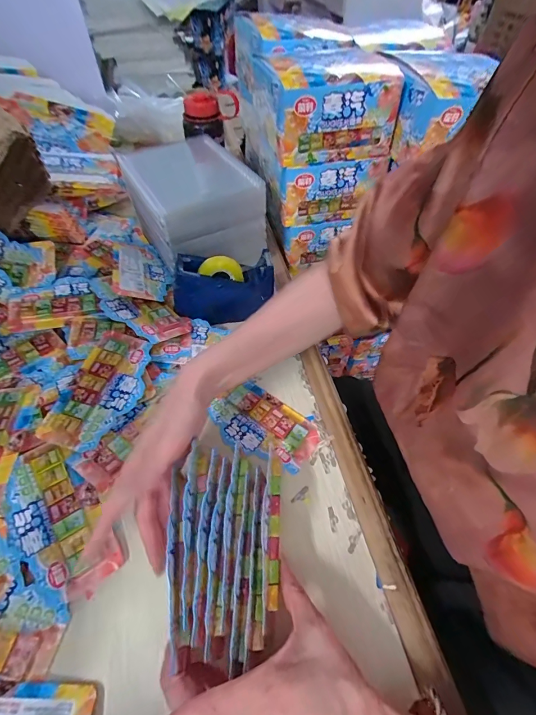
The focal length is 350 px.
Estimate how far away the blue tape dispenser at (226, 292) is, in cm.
47.1
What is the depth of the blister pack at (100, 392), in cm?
39.3
